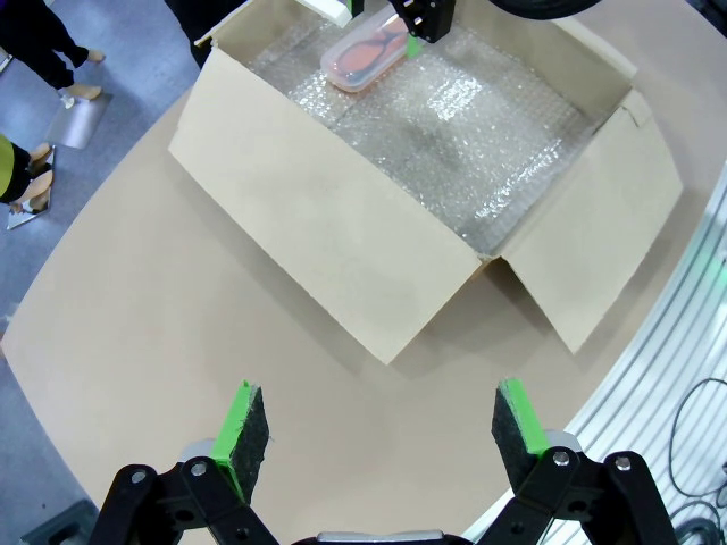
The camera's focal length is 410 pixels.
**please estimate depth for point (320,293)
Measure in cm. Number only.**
36

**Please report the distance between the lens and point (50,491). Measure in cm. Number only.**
131

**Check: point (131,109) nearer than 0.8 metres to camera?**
no

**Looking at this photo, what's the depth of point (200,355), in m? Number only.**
0.41

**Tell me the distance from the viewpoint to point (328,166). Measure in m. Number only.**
0.33

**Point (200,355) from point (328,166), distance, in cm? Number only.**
24

